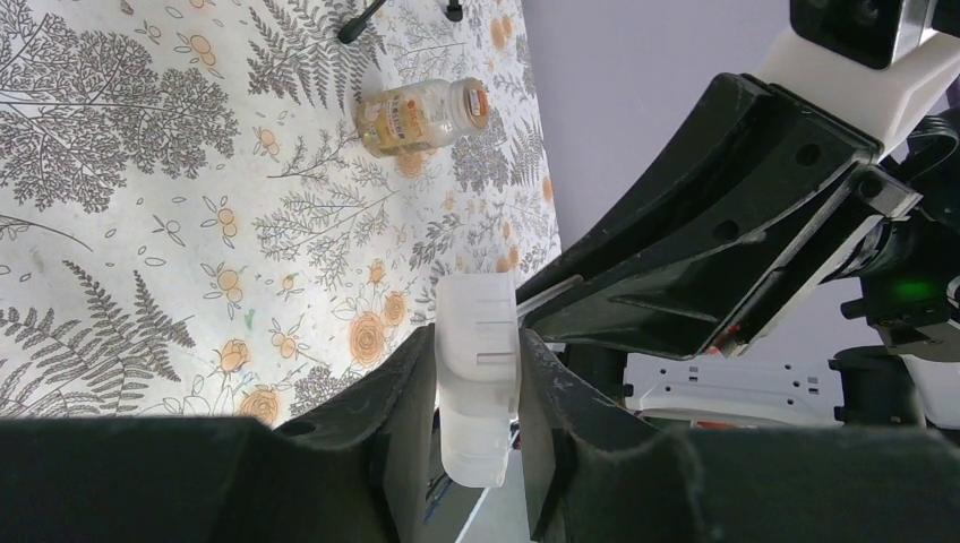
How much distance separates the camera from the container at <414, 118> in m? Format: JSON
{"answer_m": 0.357}
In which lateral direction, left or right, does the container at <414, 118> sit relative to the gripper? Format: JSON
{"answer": "left"}
